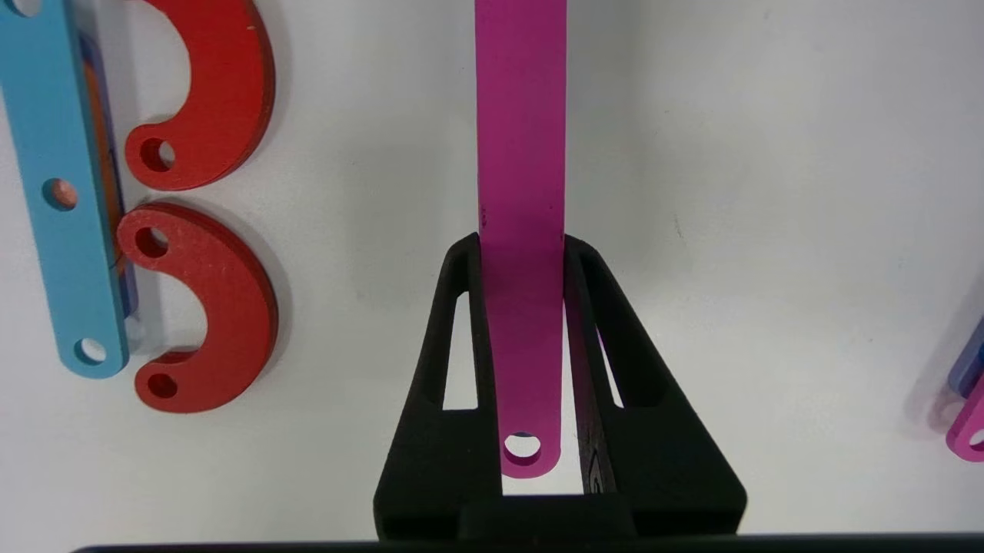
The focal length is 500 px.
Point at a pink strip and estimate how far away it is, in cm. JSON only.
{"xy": [520, 25], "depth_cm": 10.4}
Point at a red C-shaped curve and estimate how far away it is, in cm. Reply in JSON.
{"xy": [189, 381], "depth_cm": 16.4}
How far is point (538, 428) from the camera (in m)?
0.133
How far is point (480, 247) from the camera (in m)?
0.120
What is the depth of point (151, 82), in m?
0.143
